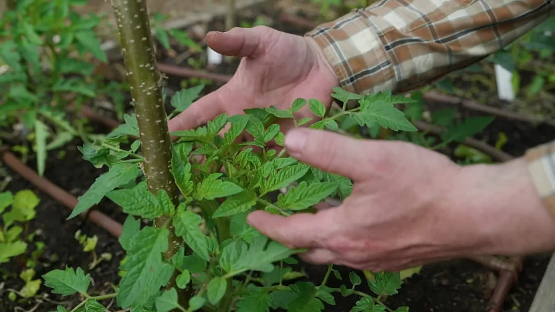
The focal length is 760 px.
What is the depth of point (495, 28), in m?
0.864
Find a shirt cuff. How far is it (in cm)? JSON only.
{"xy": [356, 54], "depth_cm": 85.1}
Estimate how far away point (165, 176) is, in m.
0.659
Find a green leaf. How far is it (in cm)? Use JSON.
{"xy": [143, 265], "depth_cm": 61.1}
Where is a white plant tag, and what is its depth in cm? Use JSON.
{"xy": [504, 83], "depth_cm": 119.0}
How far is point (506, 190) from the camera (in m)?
0.601
